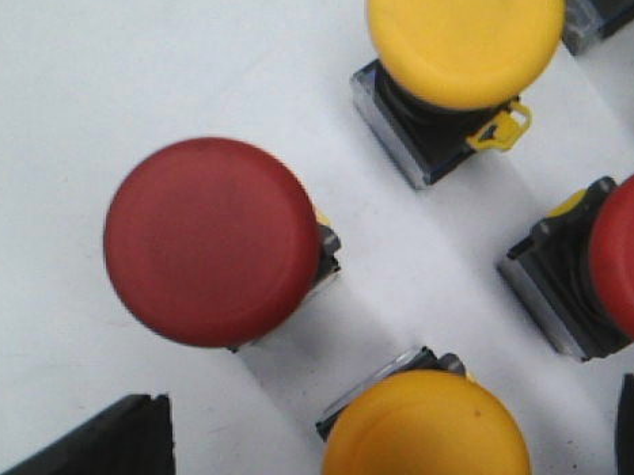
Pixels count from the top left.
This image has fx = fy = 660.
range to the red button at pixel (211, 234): 0.119 metres
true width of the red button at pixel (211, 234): 0.037 metres
